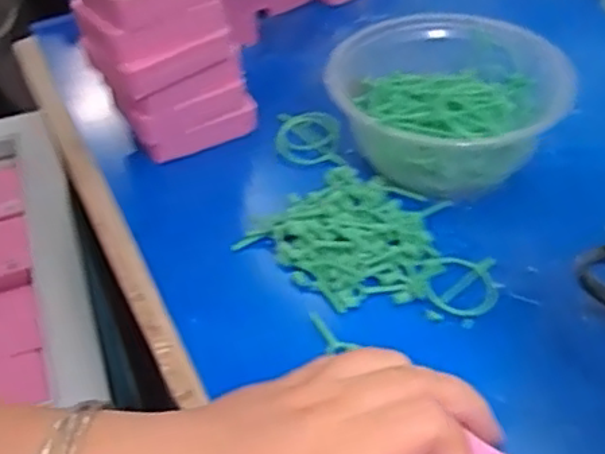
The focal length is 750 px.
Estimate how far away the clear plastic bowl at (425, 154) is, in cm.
44.9
